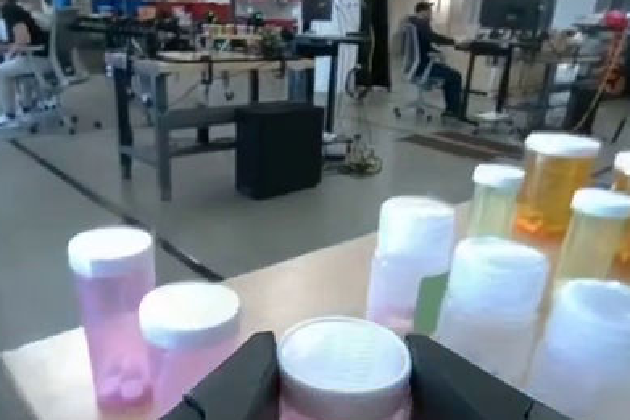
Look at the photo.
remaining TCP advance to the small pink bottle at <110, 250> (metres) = 0.064
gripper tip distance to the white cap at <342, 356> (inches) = 0.3
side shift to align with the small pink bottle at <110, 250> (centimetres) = 7.2 to the left
